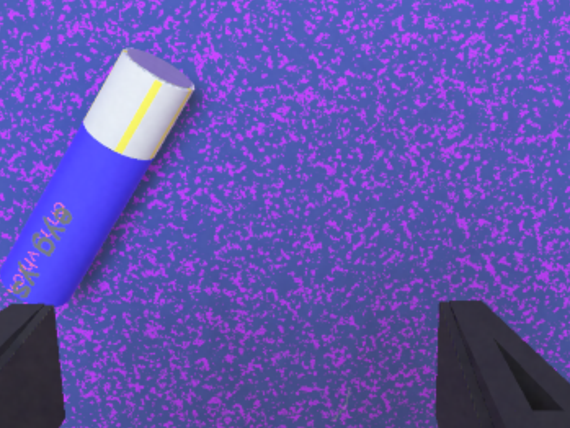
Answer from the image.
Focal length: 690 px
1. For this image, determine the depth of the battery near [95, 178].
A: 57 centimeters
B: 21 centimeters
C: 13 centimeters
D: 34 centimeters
C
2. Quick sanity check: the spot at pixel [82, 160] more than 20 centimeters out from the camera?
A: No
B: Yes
A
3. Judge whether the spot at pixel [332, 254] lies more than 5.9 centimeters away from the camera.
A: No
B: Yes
B
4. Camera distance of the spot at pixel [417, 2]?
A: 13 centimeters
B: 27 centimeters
A
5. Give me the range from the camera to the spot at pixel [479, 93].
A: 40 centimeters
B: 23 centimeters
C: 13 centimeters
C
